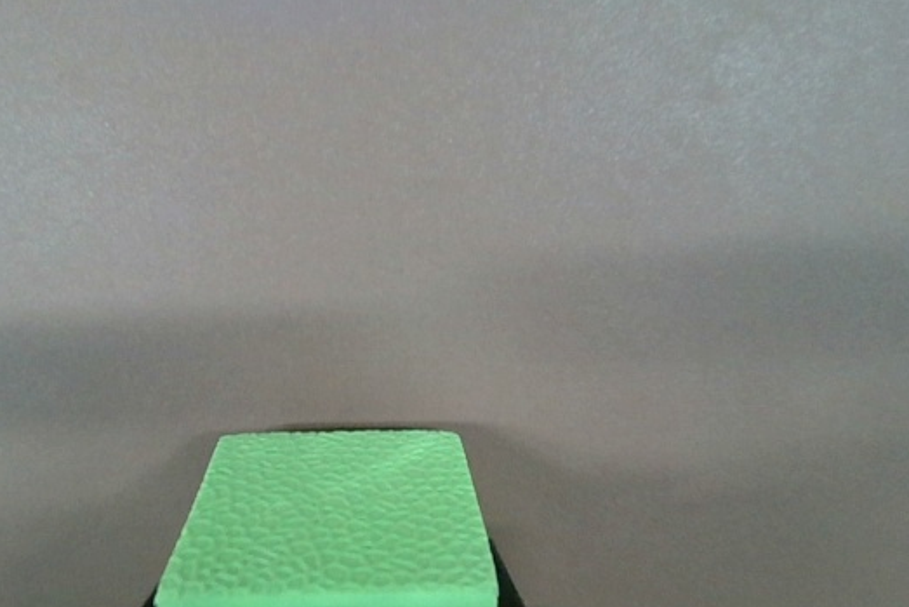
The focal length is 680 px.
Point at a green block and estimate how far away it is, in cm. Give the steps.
Position in the image: (325, 602)
Opposite edges: (160, 582), (496, 582)
Apparent span = 496 - 160 = 336 px
Real span ≈ 5.9 cm
Depth = focal length × real span / apparent span = 680 × 5.9 / 336 = 11.9 cm
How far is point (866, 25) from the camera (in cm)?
16.1
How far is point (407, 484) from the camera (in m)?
0.145
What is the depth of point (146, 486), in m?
0.184
